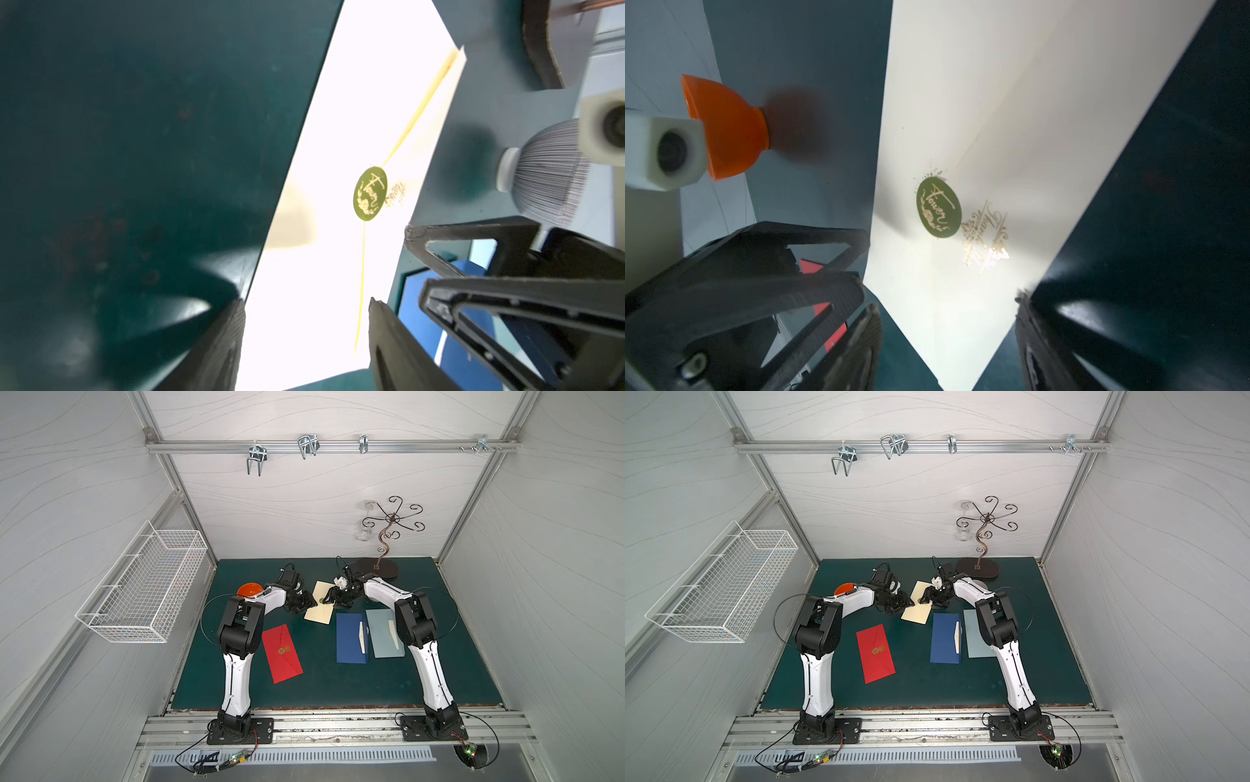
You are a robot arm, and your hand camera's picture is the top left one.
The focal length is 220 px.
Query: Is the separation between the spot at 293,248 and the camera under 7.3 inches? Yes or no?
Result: Yes.
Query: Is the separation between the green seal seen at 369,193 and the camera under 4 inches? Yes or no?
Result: No.
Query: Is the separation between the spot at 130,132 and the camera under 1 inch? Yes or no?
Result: No.
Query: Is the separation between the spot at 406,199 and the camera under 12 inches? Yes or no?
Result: Yes.
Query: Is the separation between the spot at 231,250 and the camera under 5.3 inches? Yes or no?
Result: Yes.
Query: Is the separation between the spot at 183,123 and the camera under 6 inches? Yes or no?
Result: Yes.
